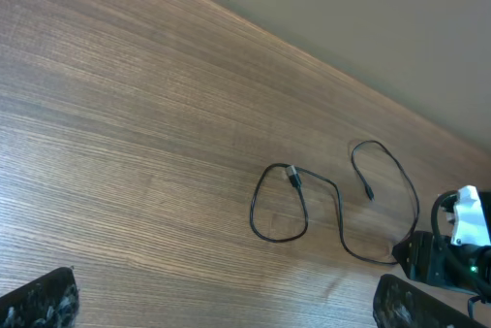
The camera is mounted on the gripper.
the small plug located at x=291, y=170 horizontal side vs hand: right
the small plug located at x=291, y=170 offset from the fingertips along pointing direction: 33.1 centimetres
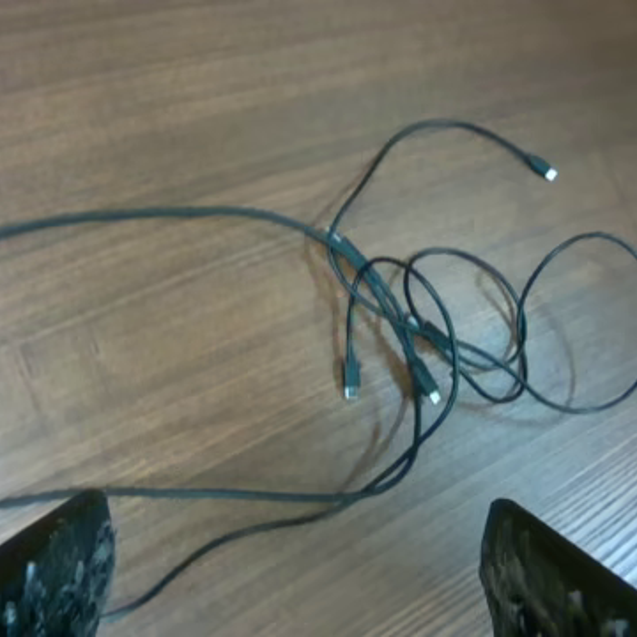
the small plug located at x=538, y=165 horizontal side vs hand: right
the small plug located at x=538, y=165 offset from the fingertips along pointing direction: 40.1 centimetres
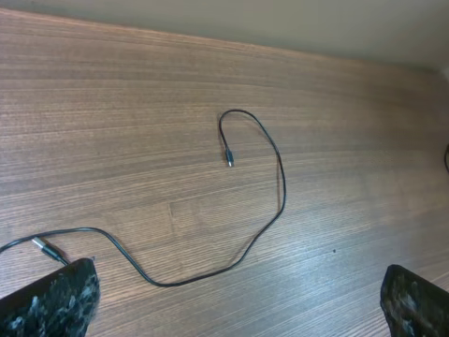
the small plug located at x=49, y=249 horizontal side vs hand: left
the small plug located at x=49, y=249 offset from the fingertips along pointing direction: 16.4 centimetres
